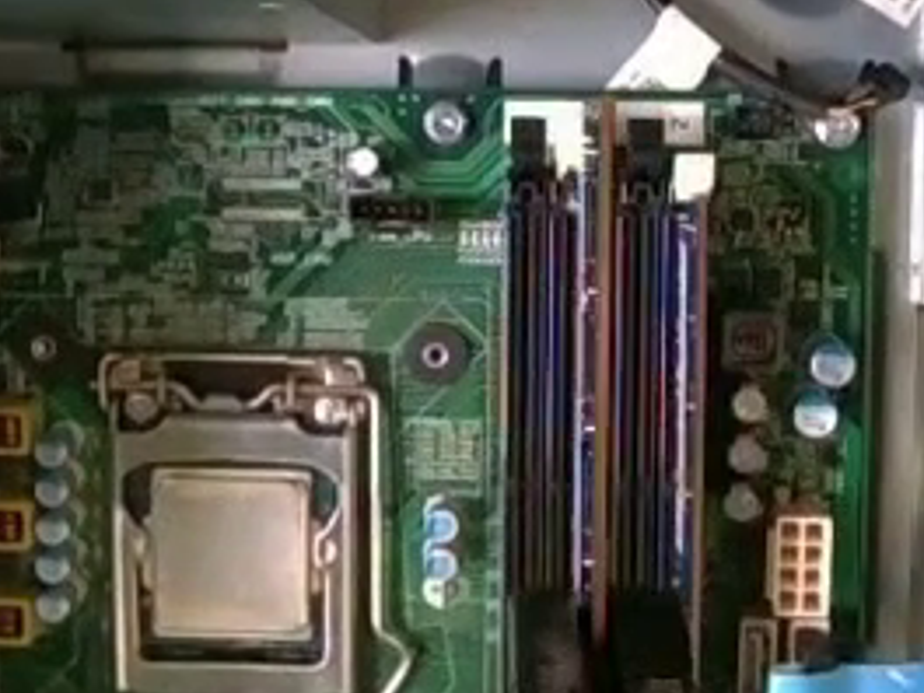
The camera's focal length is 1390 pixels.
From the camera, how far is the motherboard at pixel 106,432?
Approx. 26.2 cm.

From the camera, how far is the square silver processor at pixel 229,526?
Approx. 25.9 cm.

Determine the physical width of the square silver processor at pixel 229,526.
Approx. 3.1 cm.

